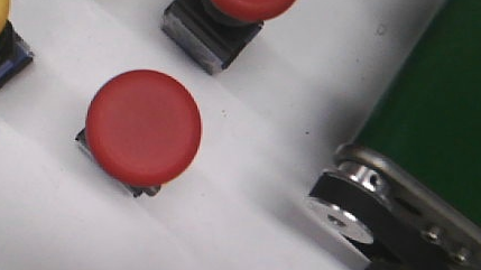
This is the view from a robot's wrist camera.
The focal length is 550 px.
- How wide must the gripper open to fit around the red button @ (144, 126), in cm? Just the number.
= 3.8
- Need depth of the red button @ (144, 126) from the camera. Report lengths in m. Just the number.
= 0.177
